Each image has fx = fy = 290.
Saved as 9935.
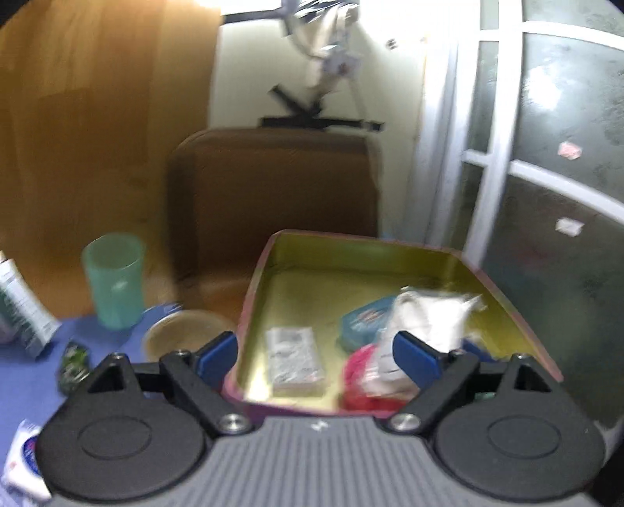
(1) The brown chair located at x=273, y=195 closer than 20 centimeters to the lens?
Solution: No.
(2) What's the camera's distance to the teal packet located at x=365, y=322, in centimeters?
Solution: 31.3
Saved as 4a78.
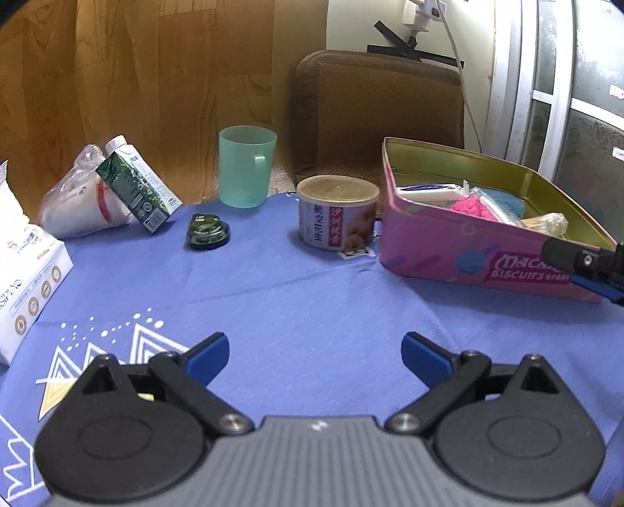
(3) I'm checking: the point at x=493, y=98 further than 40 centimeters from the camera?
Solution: Yes.
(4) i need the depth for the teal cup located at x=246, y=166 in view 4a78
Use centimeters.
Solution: 34.2
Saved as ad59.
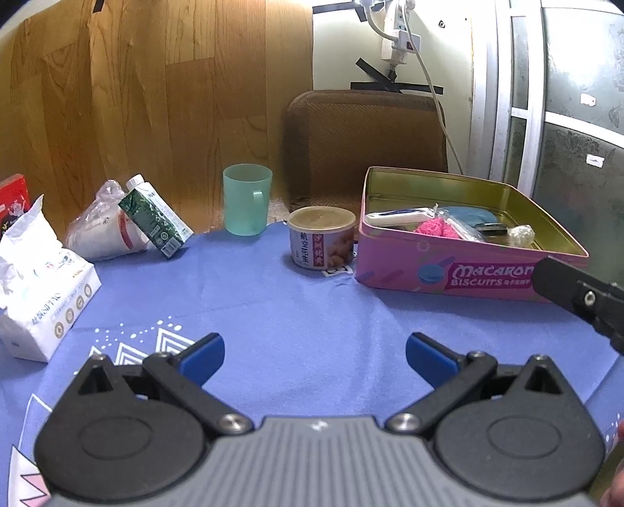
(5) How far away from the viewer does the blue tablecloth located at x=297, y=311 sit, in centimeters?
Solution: 28.3
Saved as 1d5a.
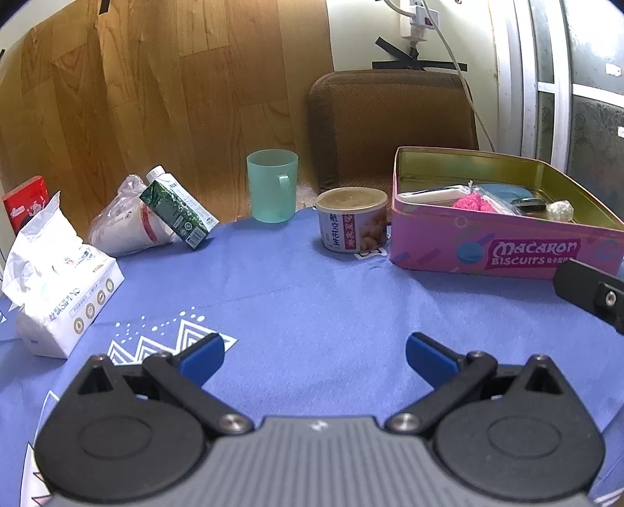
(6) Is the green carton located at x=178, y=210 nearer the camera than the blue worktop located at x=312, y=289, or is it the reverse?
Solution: blue worktop
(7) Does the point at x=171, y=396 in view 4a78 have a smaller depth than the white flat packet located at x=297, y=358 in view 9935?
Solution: Yes.
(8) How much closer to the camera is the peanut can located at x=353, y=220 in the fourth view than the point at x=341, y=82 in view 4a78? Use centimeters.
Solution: 8.6
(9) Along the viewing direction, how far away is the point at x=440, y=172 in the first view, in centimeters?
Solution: 55.5
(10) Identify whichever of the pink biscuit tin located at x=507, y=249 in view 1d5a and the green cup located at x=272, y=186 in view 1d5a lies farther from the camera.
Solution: green cup
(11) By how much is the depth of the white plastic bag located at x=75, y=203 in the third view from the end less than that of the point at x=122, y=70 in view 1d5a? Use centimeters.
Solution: 4.7
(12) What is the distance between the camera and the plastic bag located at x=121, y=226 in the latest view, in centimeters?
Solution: 38.6
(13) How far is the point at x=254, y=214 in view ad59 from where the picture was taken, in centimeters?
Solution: 43.1
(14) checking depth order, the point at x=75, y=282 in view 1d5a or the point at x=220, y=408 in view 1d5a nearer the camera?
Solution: point at x=220, y=408 in view 1d5a
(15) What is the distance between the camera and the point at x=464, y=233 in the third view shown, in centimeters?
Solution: 32.6
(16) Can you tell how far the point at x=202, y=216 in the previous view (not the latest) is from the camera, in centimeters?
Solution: 51.0
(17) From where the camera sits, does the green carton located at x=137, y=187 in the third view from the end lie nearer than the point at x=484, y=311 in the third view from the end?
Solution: No.
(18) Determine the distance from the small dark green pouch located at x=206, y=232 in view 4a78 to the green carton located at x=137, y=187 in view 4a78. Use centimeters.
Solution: 11.5
